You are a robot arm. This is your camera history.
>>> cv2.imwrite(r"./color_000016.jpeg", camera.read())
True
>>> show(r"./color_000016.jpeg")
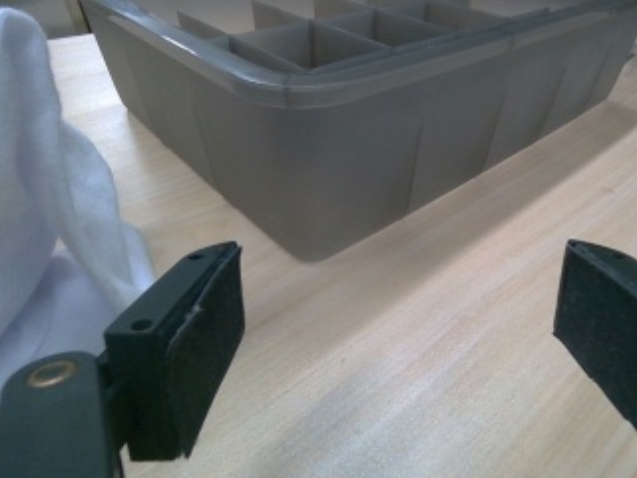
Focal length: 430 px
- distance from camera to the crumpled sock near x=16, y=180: 4.1 in.
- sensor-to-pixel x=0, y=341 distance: 5.8 in.
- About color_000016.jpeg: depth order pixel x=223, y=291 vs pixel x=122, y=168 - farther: Pixel x=122, y=168.
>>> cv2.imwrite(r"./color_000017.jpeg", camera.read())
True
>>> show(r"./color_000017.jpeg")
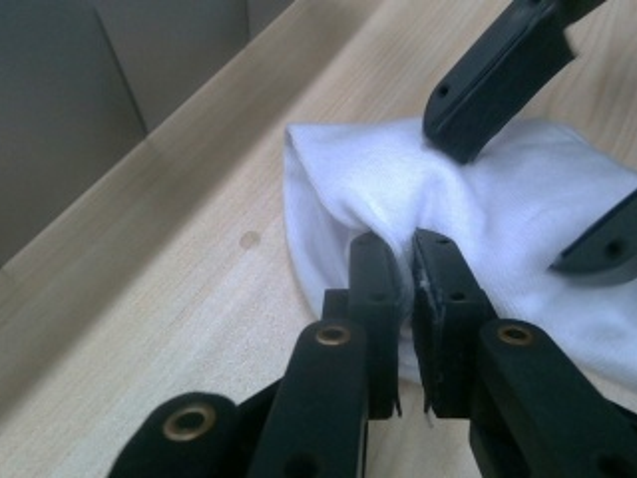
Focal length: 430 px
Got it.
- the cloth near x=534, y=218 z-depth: 4.1 in.
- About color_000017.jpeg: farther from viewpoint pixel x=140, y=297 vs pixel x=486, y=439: Pixel x=140, y=297.
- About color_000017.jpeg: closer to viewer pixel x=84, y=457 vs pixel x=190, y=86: Pixel x=84, y=457.
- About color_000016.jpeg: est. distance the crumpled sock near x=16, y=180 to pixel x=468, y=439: 5.4 in.
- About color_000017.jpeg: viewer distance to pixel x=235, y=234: 5.5 in.
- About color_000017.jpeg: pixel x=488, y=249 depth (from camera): 3.6 in.
